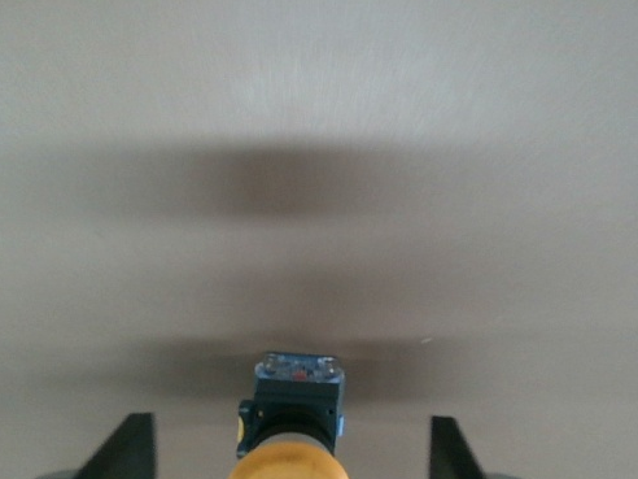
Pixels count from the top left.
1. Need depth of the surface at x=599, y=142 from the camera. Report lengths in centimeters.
I'd say 20.5 centimeters.
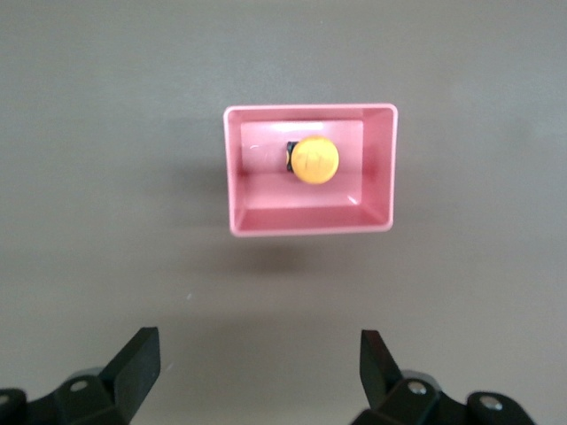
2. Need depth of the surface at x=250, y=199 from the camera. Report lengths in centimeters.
I'd say 36.2 centimeters.
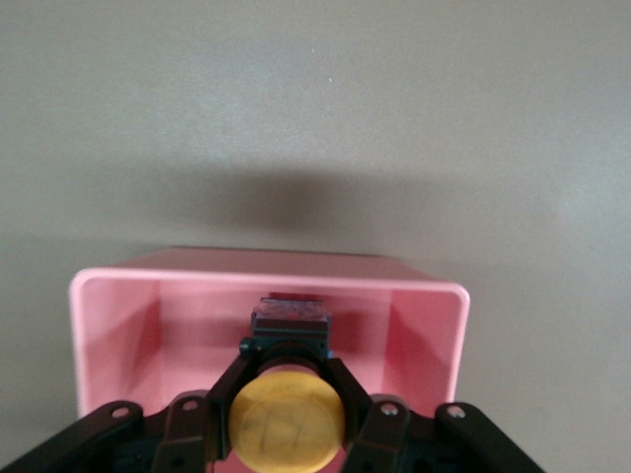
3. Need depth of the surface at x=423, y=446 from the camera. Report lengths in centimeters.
I'd say 10.2 centimeters.
